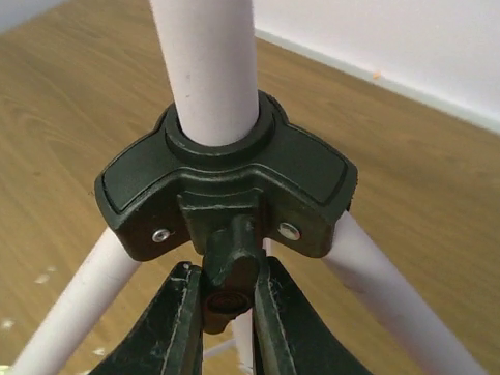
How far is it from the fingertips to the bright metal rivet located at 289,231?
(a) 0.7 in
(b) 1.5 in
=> a
